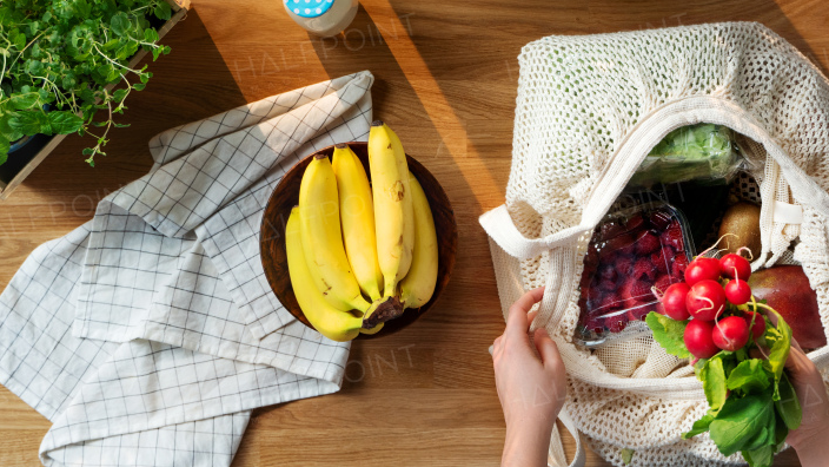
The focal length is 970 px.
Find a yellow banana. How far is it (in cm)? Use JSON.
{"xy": [390, 205], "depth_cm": 85.0}
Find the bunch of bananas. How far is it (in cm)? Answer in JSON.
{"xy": [362, 239], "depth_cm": 86.1}
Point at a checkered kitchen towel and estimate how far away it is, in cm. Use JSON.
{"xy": [173, 308], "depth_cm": 93.7}
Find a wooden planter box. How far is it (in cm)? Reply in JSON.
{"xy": [50, 143], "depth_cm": 90.3}
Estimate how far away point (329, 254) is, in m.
0.86
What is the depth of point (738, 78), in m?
0.87
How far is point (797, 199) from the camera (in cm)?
87.2
